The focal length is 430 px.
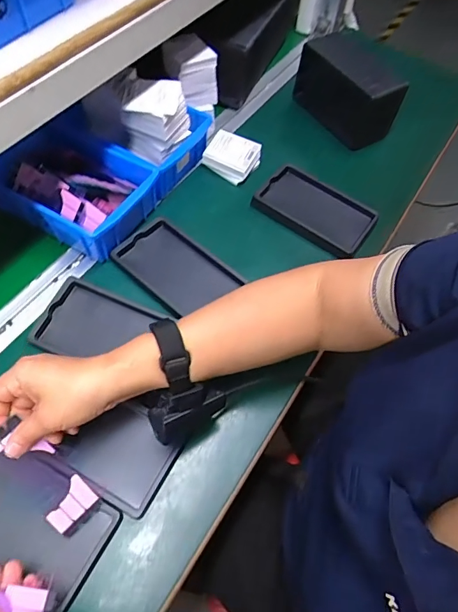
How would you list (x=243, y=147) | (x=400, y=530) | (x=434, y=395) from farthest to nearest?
(x=243, y=147), (x=434, y=395), (x=400, y=530)

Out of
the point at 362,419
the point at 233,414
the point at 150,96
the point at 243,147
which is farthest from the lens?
the point at 243,147

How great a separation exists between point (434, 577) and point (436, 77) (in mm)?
813

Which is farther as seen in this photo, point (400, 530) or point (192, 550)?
point (192, 550)

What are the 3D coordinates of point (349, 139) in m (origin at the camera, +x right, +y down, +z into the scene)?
(0.201, -0.278, 0.717)

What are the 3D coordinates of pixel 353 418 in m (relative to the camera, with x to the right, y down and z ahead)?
(0.101, 0.091, 0.348)

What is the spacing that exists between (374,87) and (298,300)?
40.5cm

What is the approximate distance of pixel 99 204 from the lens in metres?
0.54

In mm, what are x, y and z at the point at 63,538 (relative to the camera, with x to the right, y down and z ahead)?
(-151, 212, 390)

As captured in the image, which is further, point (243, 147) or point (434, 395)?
point (243, 147)

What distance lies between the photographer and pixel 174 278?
0.60 m

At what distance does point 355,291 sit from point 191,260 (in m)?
0.27

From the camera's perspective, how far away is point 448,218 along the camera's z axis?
38.21 inches

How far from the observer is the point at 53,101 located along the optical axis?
1.806 feet

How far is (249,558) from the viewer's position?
521mm

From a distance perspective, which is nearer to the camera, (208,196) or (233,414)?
(233,414)

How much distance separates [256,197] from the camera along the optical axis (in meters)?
0.60

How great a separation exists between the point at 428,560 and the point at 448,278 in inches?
6.83

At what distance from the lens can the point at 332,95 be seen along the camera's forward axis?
676mm

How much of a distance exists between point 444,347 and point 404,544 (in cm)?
12.1

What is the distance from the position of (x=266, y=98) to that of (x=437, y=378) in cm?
63.4

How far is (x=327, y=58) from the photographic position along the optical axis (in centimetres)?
64.6

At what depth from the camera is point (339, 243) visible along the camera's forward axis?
56.5cm
